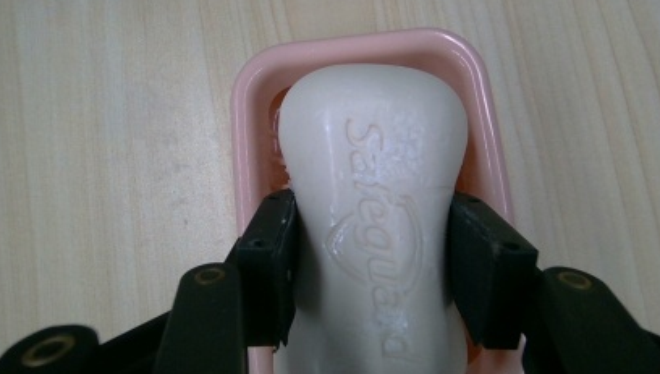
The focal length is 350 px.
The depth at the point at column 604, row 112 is 14.2cm.
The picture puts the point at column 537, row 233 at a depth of 13.8cm.
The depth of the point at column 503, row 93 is 14.5cm.
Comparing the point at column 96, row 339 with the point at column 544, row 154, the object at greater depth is the point at column 544, row 154.
